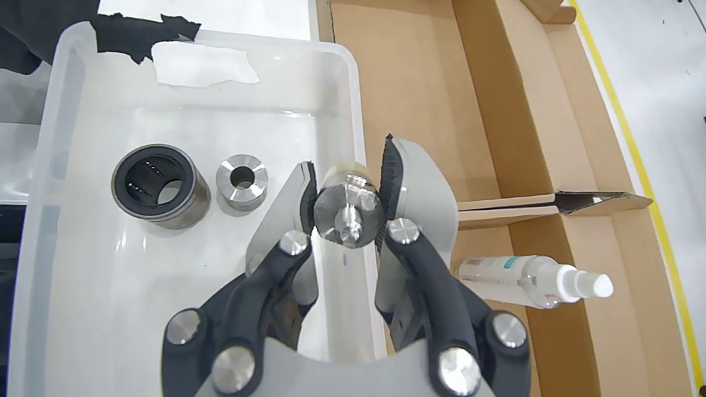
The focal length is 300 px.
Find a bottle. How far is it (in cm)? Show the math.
Location: (533, 280)
Edges: (530, 306), (539, 256)
Apparent size = sqrt((539 - 530)^2 + (306 - 256)^2) = 51 px
Actual size ≈ 4.0 cm
Depth = focal length * actual size / apparent size = 300 * 4.0 / 51 = 23.5 cm
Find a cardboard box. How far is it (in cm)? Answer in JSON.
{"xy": [474, 66], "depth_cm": 39.6}
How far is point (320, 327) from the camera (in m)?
0.265
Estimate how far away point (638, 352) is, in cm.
34.6
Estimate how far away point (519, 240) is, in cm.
33.3
